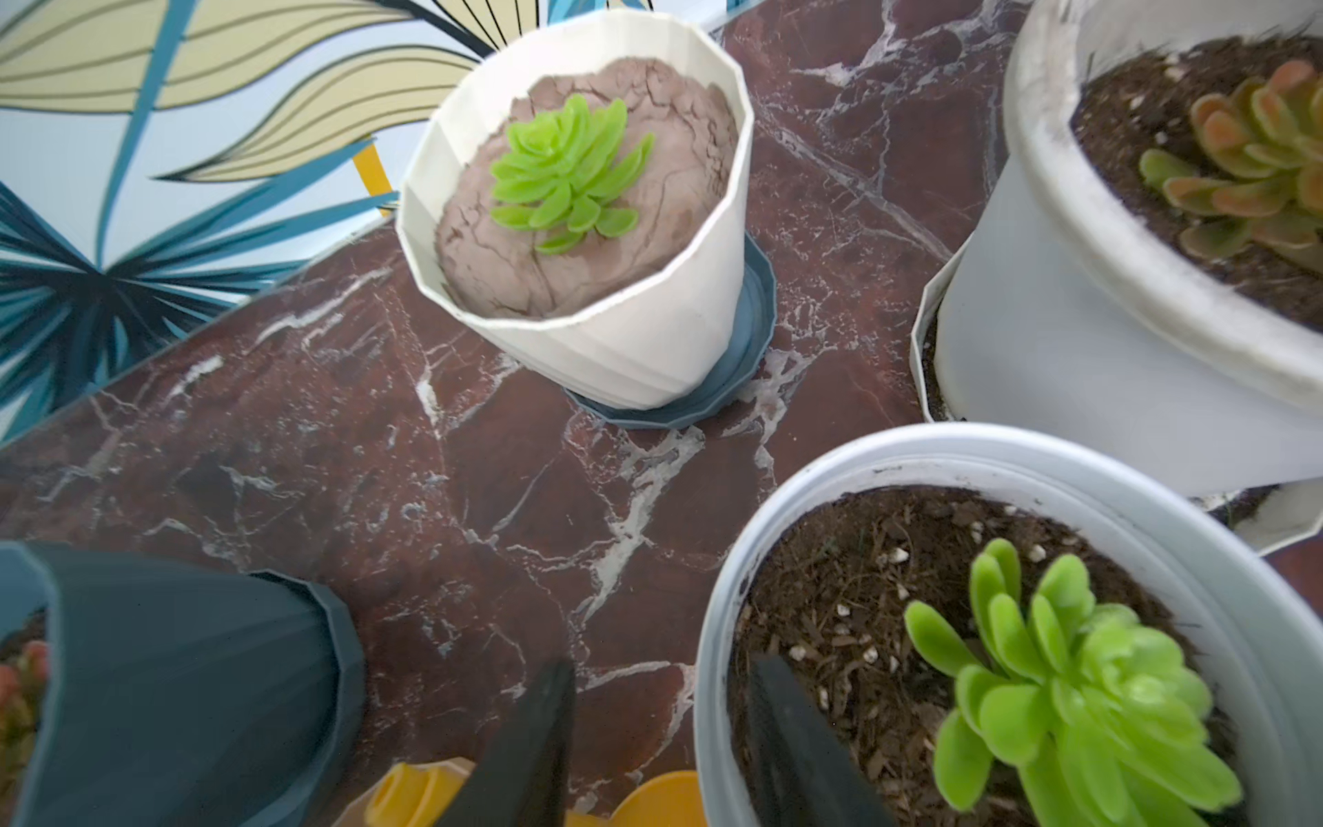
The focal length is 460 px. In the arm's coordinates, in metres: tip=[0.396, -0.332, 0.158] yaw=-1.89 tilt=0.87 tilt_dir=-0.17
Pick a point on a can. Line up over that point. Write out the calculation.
Can: pixel (421, 788)
Spot straight below the gripper: (713, 637)
Offset right in the image ≈ -0.083 m
Offset up in the image ≈ -0.036 m
Image right, in the arm's axes = (cos(yaw), sin(yaw)) = (cos(-1.89), sin(-1.89)) = (-0.314, -0.949)
Image up, in the arm's axes = (-sin(yaw), cos(yaw)) = (0.949, -0.314)
Move = offset right × image right + offset up × image up = -0.083 × (-0.314, -0.949) + (-0.036) × (0.949, -0.314) = (-0.008, 0.090) m
Goal = tip + move = (0.396, -0.332) + (-0.008, 0.090) = (0.388, -0.242) m
Distance to move = √((-0.008)² + 0.090²) = 0.090 m
Lined up already (within 0.02 m)? 0.090 ≥ 0.02, so no
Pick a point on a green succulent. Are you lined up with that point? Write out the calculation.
Green succulent: pixel (1074, 688)
Spot straight below the gripper: (713, 637)
Offset right in the image ≈ 0.089 m
Offset up in the image ≈ -0.003 m
Image right, in the arm's axes = (cos(yaw), sin(yaw)) = (cos(-1.89), sin(-1.89)) = (-0.314, -0.949)
Image up, in the arm's axes = (-sin(yaw), cos(yaw)) = (0.949, -0.314)
Move = offset right × image right + offset up × image up = 0.089 × (-0.314, -0.949) + (-0.003) × (0.949, -0.314) = (-0.031, -0.084) m
Goal = tip + move = (0.396, -0.332) + (-0.031, -0.084) = (0.365, -0.416) m
Distance to move = √((-0.031)² + (-0.084)²) = 0.090 m
Lined up (within 0.02 m)? 0.090 ≥ 0.02, so no
